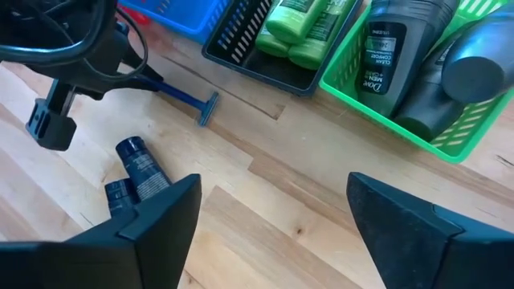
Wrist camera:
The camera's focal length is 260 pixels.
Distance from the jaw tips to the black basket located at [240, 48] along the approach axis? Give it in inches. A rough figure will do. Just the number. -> 7
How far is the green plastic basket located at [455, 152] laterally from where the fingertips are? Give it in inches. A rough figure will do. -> right 5
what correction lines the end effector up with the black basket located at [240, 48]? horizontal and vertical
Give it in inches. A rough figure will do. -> left 1 / up 2
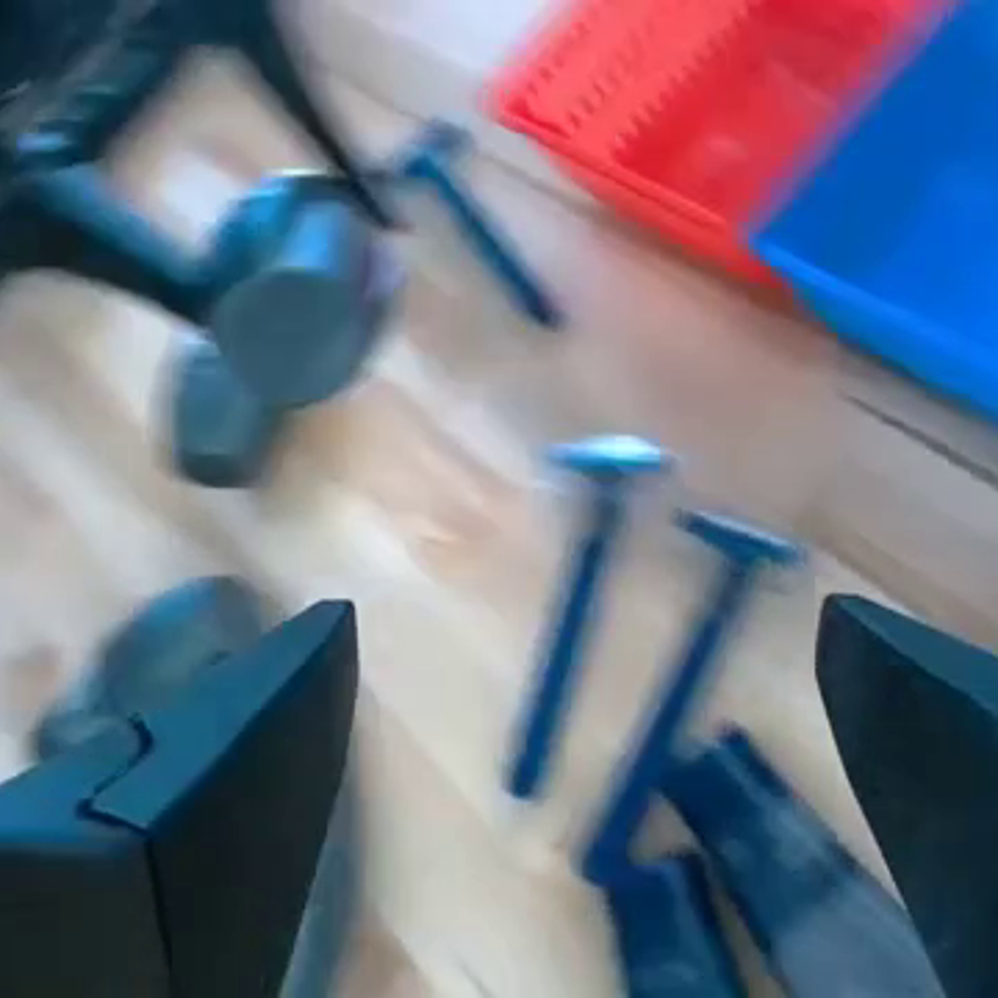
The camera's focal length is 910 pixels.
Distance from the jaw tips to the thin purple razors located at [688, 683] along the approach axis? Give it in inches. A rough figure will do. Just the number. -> 5
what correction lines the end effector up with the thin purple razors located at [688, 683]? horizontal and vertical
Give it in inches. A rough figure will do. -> right 2 / down 4
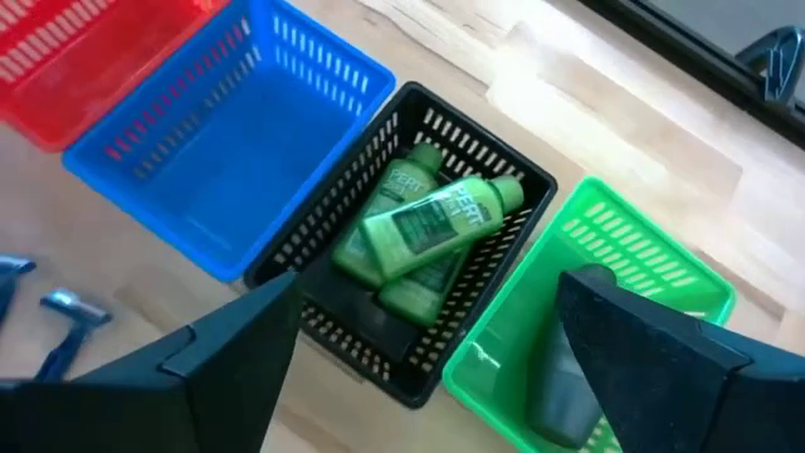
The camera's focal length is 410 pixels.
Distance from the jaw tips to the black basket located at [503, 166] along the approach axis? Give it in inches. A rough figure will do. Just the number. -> 6
